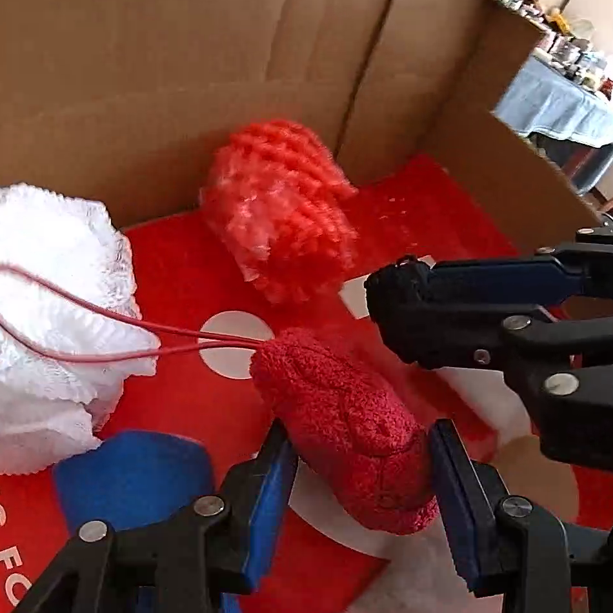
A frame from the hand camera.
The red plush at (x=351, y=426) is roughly 3 cm across.
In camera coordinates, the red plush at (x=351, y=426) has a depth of 10 cm.
